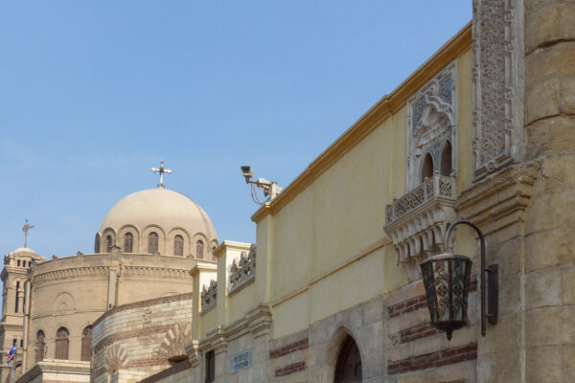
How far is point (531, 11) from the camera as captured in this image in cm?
725

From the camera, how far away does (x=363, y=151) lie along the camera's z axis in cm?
1049

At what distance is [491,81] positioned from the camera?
7617 millimetres

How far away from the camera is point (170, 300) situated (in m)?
26.4

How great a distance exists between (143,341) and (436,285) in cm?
2080

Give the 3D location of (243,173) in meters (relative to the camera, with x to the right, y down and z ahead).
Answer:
(-0.72, -0.29, 14.74)

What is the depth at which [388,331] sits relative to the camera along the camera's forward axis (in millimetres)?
9219

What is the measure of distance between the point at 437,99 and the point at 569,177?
2.20 metres

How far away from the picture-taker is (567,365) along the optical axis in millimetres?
6418

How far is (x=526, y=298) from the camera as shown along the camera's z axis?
267 inches

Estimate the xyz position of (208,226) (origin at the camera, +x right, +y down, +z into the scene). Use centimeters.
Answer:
(-451, 199, 5072)

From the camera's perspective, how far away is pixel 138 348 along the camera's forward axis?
26.7 m

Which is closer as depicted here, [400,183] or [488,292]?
[488,292]

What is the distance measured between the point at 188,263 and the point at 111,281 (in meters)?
4.06

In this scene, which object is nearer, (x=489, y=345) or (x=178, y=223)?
(x=489, y=345)

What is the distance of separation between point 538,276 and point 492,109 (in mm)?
1591

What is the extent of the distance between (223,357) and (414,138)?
23.6 feet

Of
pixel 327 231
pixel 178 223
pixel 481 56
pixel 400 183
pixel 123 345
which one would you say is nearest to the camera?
pixel 481 56

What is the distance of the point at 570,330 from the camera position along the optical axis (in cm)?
648

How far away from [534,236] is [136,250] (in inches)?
1694

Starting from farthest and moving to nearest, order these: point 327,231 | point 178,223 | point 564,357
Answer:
point 178,223 → point 327,231 → point 564,357

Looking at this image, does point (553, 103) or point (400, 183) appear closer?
point (553, 103)

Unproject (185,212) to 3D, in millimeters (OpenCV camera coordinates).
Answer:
(-5738, 1158, 50031)
